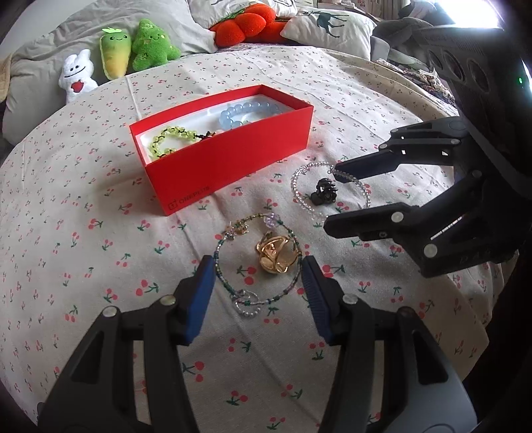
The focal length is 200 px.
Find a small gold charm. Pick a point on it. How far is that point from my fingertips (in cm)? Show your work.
Where the fingertips would meet: at (256, 263), depth ≈ 13.1 cm
Small gold charm: at (274, 260), depth ≈ 14.3 cm
Forward = object depth − fingertip depth = 14.3 − 13.1 = 1.2 cm
Right of the fingertips ≈ 1.3 cm
Down from the fingertips ≈ 0.2 cm
Distance = √(forward² + right² + down²) = √(1.2² + 1.3² + 0.2²) = 1.8 cm
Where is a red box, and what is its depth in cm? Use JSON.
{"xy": [191, 173], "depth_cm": 15.7}
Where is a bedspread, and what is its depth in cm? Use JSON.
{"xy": [87, 239], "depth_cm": 14.0}
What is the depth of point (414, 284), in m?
0.119
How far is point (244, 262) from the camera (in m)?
0.146
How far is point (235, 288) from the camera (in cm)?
13.2
